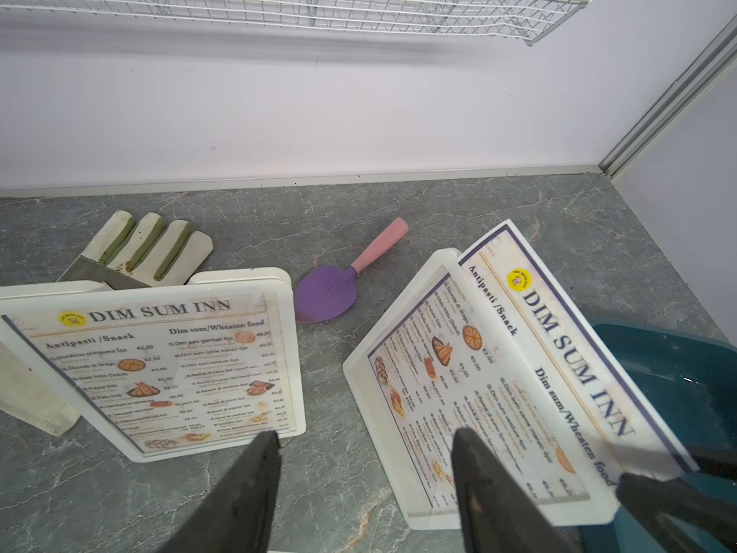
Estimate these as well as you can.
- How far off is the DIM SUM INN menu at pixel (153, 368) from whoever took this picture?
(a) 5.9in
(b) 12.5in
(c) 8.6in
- (c)
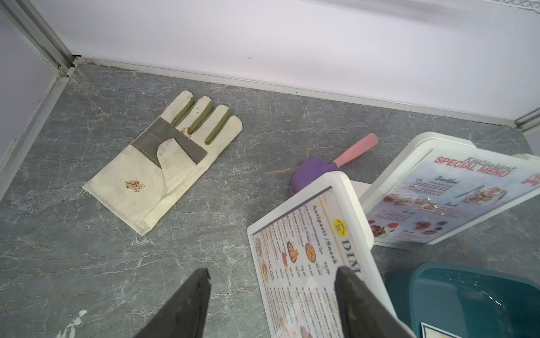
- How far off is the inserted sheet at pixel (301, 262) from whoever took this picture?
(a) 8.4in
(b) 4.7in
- (a)
